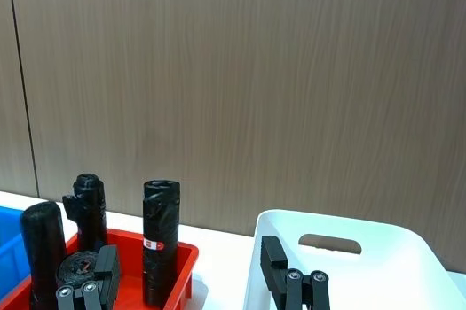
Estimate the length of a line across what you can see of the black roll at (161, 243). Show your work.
Actual size ≈ 4.1 cm
Edges: (144, 243), (177, 243)
Size in pixels = 177 - 144 = 33 px
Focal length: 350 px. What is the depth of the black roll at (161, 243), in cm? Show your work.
Distance = focal length * actual size / size in pixels = 350 * 4.1 / 33 = 43.5 cm
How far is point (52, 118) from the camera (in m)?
0.663
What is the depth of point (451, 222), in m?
0.498
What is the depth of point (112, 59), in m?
0.594
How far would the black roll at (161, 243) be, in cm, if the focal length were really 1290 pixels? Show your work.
Distance = focal length * actual size / size in pixels = 1290 * 4.1 / 33 = 160.3 cm
